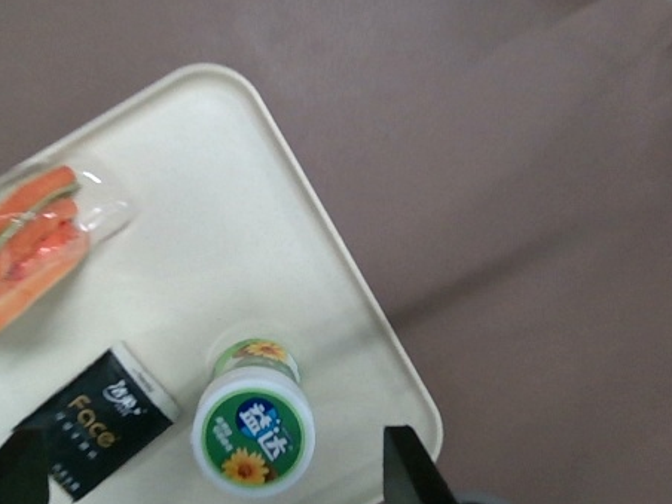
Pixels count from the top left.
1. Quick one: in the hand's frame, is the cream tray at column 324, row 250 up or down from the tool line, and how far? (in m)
0.023m up
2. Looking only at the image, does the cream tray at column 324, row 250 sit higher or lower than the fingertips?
higher
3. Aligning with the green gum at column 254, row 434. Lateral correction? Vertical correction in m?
0.009m to the right; 0.044m down
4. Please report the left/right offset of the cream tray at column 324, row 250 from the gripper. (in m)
0.048m to the right
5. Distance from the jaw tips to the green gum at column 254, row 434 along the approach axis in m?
about 0.087m
